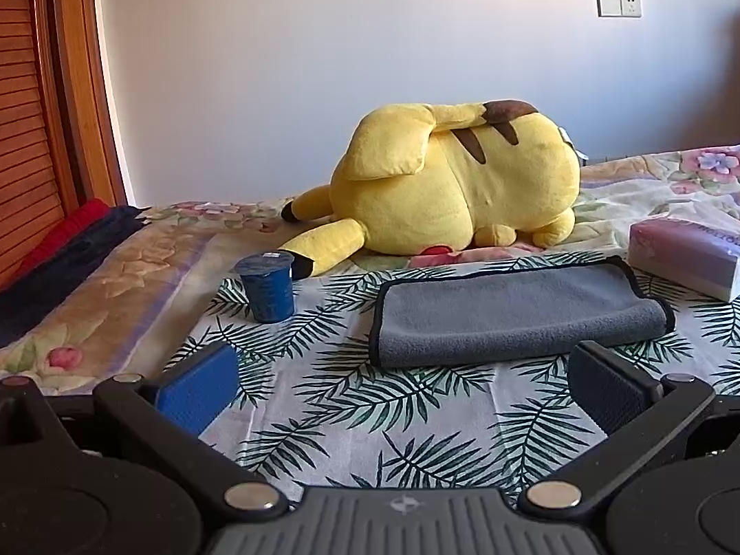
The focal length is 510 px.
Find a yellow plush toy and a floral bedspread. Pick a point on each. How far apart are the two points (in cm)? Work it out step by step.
Yellow plush toy: at (422, 177), depth ≈ 71.6 cm
Floral bedspread: at (159, 283), depth ≈ 65.1 cm
Offset in the image plane ≈ 39.4 cm
Depth offset = 71.6 − 65.1 = 6.5 cm
Distance = √(offset in the image plane² + depth offset²) = √(39.4² + 6.5²) = 39.9 cm
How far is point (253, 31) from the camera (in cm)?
161.5
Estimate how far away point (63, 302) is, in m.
0.57
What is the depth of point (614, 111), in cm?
168.7
